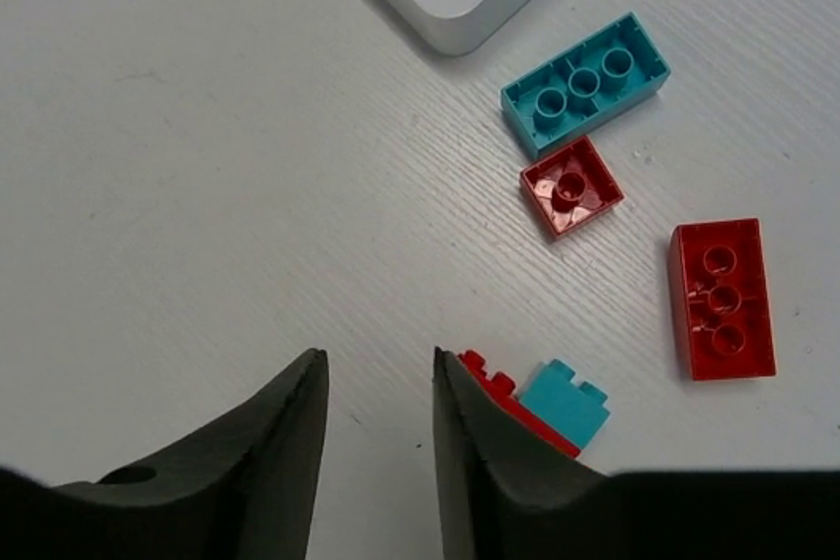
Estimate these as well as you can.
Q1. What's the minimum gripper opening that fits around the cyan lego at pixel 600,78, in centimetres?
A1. 3.5 centimetres

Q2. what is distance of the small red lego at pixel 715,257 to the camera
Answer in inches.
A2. 10.0 inches

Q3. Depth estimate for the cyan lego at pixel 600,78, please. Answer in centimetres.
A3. 26.4 centimetres

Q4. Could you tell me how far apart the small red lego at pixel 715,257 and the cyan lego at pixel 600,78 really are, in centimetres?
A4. 9.0 centimetres

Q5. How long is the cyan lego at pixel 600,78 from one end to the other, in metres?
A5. 0.067 metres

